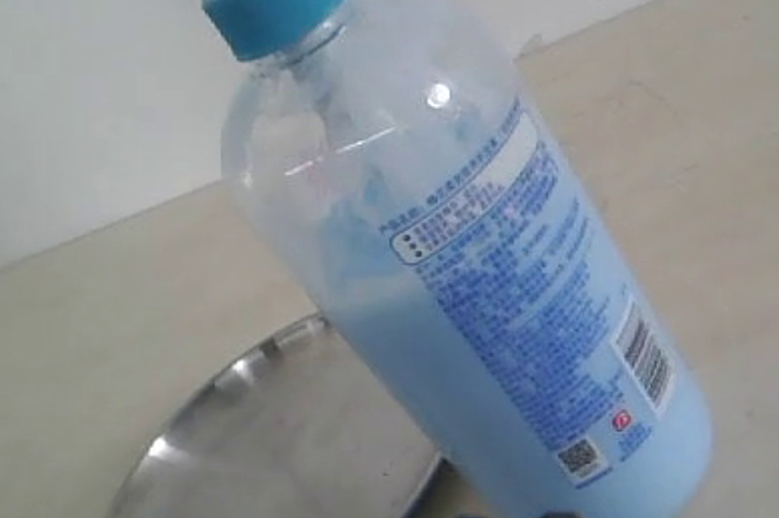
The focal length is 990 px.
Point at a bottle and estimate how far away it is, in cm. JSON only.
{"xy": [394, 161], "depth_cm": 22.8}
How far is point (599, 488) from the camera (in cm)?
29.1
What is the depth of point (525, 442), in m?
0.277
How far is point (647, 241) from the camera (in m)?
0.420
